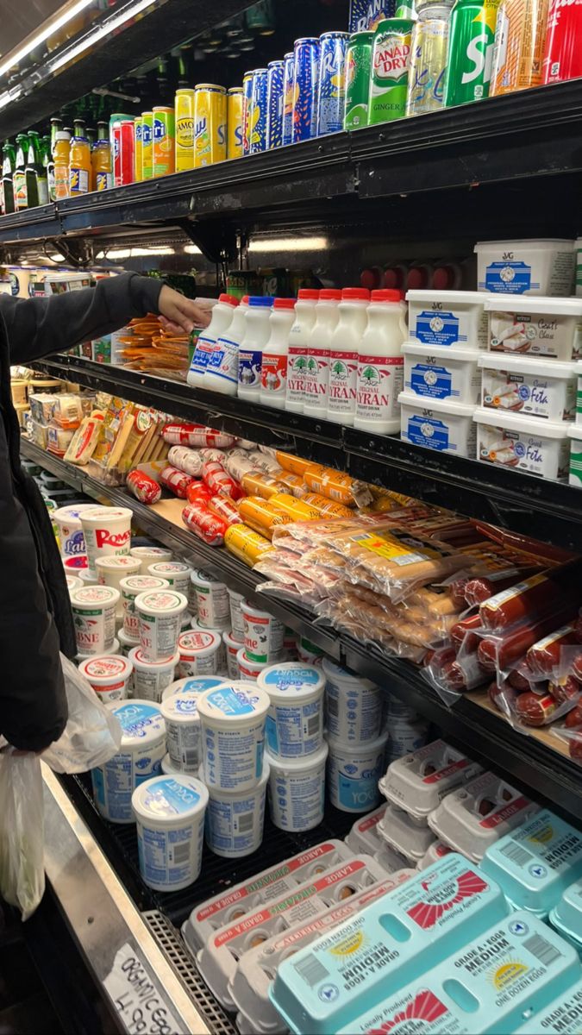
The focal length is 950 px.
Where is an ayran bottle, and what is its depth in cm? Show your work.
Location: (381, 366)
Endpoints: (375, 434), (386, 289)
Span in pixels = sqrt((386 - 375)**2 + (434 - 289)**2) = 145 px
True span ~ 17.9 cm
Distance = focal length * true span / span in pixels = 950 * 17.9 / 145 = 117.3 cm
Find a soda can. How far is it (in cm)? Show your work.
Location: (428, 61)
Endpoints: (421, 114), (439, 4)
Span in pixels = sqrt((439 - 421)**2 + (114 - 4)**2) = 111 px
True span ~ 12.0 cm
Distance = focal length * true span / span in pixels = 950 * 12.0 / 111 = 102.7 cm
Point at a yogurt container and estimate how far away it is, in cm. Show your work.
Location: (129, 759)
Endpoints: (108, 818), (150, 702)
Span in pixels = sqrt((150 - 108)**2 + (818 - 702)**2) = 123 px
True span ~ 17.5 cm
Distance = focal length * true span / span in pixels = 950 * 17.5 / 123 = 135.2 cm
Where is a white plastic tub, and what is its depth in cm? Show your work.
Location: (170, 830)
Endpoints: (169, 890), (171, 776)
Span in pixels = sqrt((171 - 169)**2 + (890 - 776)**2) = 114 px
True span ~ 14.6 cm
Distance = focal length * true span / span in pixels = 950 * 14.6 / 114 = 121.7 cm
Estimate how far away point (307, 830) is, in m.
1.370
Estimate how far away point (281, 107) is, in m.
1.299
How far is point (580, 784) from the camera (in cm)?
99.2
